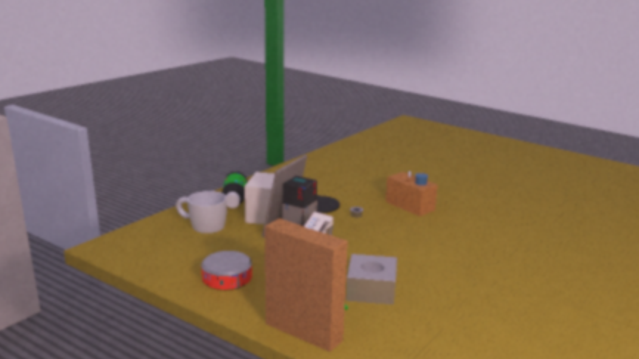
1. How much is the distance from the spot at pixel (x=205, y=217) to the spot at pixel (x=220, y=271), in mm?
217
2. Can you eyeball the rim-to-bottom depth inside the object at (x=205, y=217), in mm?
54
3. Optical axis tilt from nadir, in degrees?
69
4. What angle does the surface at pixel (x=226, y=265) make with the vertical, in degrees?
89
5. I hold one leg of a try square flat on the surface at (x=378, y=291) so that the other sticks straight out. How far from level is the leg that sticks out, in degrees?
0
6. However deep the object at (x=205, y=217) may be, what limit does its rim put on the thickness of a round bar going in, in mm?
70
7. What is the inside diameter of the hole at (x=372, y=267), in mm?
40
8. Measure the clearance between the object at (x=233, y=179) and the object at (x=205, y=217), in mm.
38
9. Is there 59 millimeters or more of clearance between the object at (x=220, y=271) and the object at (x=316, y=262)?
Yes
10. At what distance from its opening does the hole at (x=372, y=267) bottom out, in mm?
9
